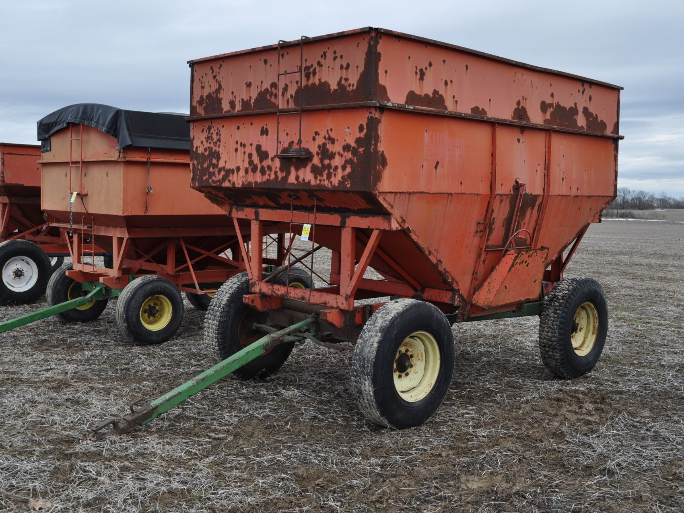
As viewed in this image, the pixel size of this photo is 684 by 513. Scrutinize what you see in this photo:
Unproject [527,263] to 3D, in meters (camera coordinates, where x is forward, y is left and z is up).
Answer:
(6.34, -1.73, -0.06)

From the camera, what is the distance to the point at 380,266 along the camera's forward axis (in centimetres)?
618

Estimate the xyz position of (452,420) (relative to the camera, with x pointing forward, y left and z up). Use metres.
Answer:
(5.38, -0.87, -1.30)

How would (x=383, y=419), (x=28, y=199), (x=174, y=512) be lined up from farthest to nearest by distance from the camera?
(x=28, y=199), (x=383, y=419), (x=174, y=512)

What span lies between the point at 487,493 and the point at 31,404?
3.69 meters

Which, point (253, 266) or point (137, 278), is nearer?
point (253, 266)

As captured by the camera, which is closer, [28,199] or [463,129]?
[463,129]

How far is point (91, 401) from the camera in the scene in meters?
5.64

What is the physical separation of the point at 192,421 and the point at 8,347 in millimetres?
3589

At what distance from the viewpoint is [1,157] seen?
432 inches

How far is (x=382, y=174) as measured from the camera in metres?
4.89

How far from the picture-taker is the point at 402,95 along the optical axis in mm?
5021

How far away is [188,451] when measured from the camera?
4.58 m

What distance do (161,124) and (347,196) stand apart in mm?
4023

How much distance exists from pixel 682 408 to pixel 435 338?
7.61 ft

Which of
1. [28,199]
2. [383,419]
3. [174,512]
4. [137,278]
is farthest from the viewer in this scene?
[28,199]

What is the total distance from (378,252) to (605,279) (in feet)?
36.3

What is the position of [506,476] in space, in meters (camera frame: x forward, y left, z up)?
(4.33, -1.05, -1.41)

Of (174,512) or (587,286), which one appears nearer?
(174,512)

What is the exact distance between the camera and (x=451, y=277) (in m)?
5.67

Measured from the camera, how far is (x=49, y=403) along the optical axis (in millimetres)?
5544

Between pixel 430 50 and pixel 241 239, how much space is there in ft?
7.96

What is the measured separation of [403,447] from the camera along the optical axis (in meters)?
4.78
